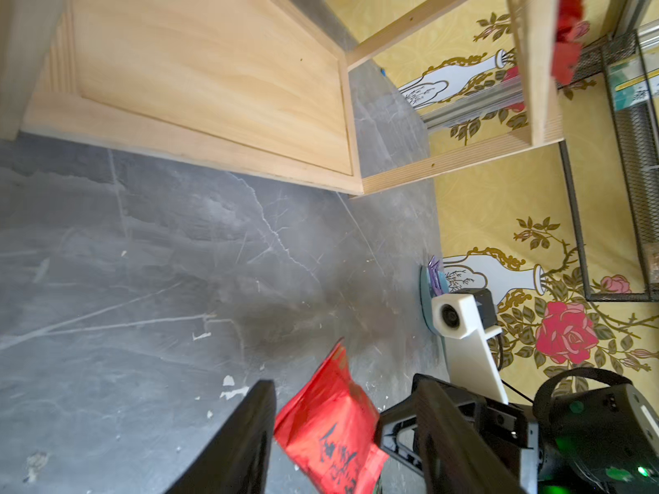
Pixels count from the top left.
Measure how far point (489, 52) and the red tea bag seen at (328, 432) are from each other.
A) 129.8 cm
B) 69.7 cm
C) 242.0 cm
B
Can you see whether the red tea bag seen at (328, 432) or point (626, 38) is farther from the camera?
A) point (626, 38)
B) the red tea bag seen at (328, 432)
A
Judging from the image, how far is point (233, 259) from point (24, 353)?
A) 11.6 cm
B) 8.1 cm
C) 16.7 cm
A
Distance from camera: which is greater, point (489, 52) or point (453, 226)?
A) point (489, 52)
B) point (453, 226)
B
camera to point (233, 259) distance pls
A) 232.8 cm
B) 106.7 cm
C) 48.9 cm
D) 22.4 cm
D
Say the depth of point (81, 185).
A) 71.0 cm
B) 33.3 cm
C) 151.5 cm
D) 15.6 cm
D
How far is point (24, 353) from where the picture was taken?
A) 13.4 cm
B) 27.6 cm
A
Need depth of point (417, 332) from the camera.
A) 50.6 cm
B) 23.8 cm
A
